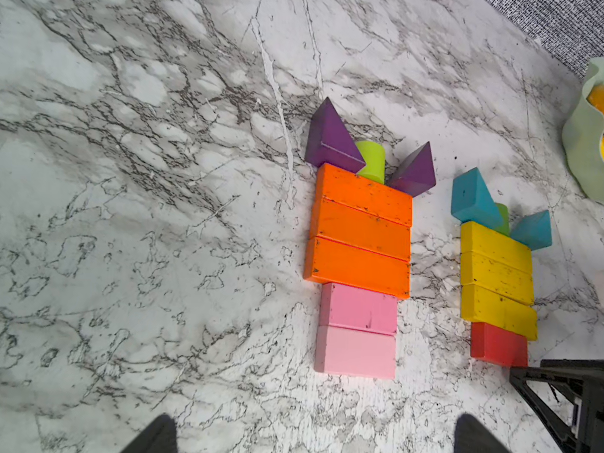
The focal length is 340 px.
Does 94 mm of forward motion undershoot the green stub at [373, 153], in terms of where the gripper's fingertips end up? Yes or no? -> yes
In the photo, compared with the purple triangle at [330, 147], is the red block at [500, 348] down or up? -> down
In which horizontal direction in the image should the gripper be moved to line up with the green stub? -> right
